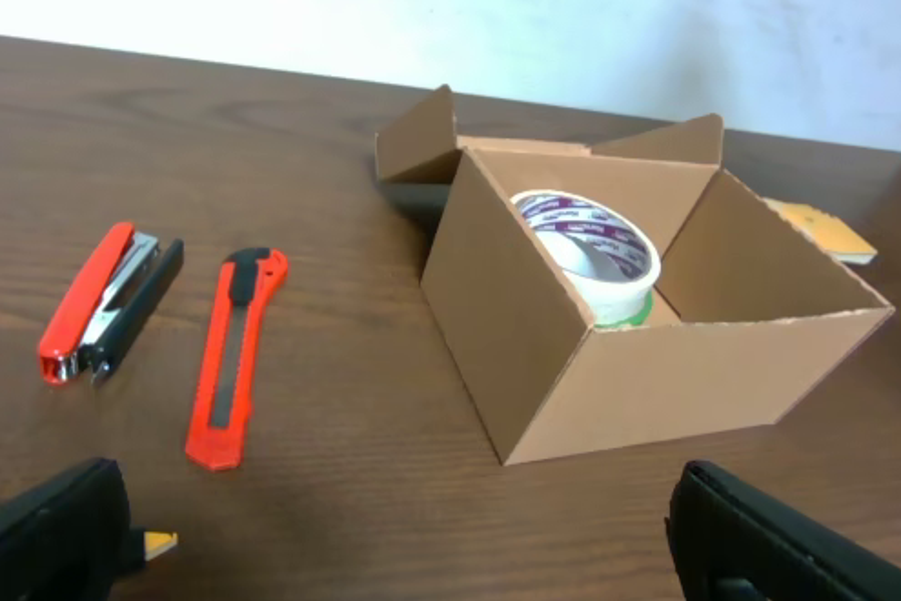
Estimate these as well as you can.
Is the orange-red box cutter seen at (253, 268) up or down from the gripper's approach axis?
You'd move down.
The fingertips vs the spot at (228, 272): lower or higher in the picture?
In the picture, the fingertips appear lower than the spot at (228, 272).
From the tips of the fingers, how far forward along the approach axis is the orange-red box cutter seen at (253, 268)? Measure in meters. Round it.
That'd be 0.24 meters.
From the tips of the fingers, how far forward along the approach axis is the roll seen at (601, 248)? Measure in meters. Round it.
That'd be 0.23 meters.
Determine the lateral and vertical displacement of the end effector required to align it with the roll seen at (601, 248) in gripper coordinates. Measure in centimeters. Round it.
It's 11 centimeters to the right and 5 centimeters down.
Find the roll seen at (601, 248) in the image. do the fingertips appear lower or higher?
The fingertips are lower in the image.
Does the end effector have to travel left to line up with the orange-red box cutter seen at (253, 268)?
yes
